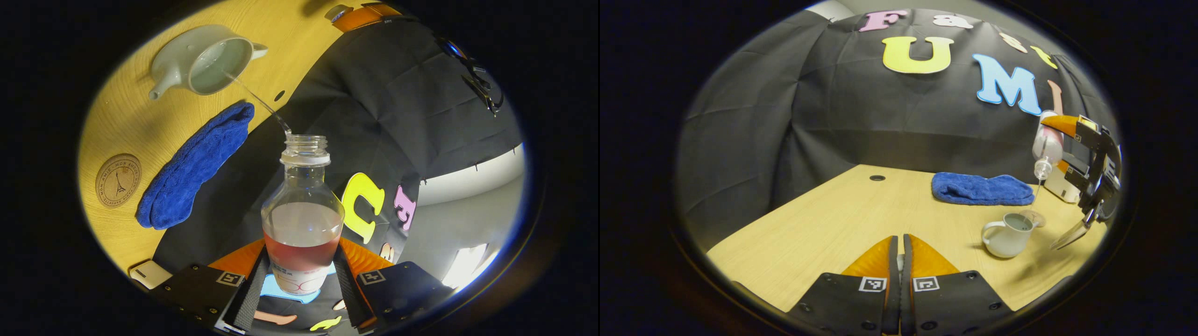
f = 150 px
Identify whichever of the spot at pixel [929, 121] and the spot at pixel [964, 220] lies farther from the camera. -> the spot at pixel [929, 121]
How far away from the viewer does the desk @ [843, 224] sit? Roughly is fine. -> approx. 11 inches
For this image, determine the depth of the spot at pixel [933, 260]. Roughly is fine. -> approx. 3 inches
